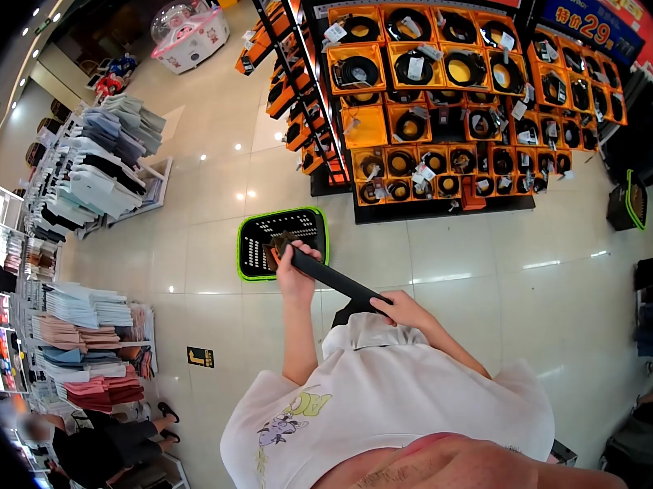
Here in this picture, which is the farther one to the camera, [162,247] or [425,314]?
[162,247]

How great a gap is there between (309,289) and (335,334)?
0.858ft

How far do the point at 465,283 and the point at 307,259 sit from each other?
1.311 metres

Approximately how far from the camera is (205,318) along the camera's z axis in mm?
1814

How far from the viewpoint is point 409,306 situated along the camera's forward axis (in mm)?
475

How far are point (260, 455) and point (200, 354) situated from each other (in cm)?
194.7

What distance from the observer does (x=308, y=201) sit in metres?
1.812

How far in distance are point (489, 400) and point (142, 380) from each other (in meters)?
2.543

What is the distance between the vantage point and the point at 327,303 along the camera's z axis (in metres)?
1.674

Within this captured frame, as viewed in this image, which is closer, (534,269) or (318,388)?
(318,388)

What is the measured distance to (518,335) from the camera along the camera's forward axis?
51.20 inches

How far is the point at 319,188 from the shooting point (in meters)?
1.786

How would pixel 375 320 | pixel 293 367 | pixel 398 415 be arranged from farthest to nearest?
1. pixel 375 320
2. pixel 293 367
3. pixel 398 415

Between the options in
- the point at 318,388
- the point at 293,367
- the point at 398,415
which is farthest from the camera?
the point at 293,367

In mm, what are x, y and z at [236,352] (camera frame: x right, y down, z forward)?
(-697, 821, 1713)

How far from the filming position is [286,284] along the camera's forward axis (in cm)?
47.9

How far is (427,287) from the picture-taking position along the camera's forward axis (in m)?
1.503

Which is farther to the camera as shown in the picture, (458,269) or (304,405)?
(458,269)

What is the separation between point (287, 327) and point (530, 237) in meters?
1.802

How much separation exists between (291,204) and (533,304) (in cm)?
195.4

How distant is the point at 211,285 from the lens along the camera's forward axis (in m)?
1.901

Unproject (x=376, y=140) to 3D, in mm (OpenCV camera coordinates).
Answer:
(176, -381, 847)

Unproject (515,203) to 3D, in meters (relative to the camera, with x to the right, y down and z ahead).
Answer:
(1.389, -0.308, 1.463)
